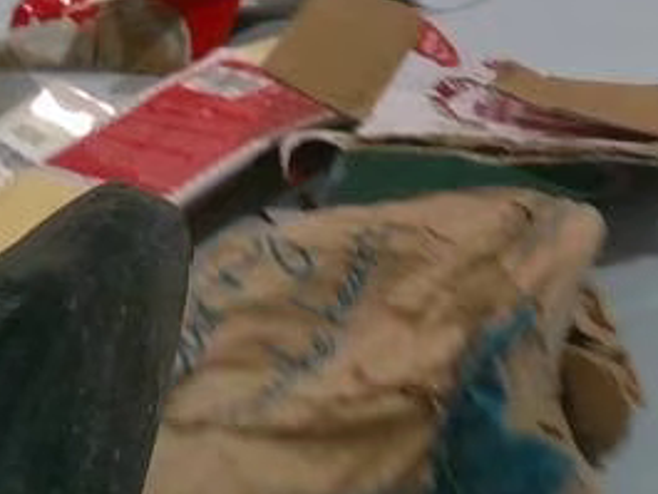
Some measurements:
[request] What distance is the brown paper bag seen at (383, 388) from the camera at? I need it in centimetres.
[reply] Roughly 18.1 centimetres
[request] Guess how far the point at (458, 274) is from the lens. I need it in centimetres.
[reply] Roughly 20.9 centimetres
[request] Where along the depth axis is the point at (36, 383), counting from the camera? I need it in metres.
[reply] Roughly 0.071 metres
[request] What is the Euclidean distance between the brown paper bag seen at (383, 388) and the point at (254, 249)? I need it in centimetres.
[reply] Roughly 5.4 centimetres
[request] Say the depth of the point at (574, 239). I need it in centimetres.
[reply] Roughly 16.0 centimetres
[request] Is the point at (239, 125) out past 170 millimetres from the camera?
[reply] Yes
